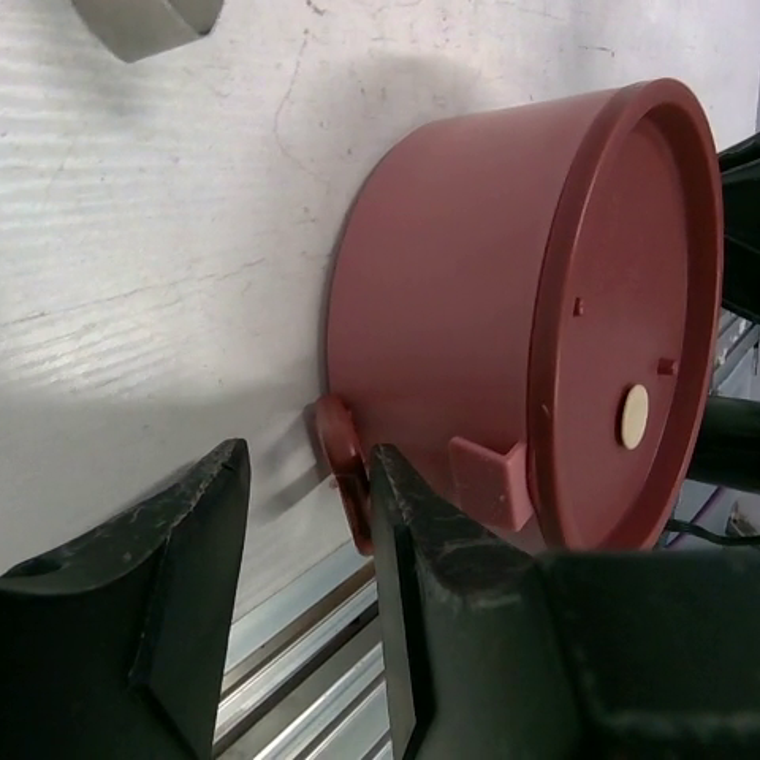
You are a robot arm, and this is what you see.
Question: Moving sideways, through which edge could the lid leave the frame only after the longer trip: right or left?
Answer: left

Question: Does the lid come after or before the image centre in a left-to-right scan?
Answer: after

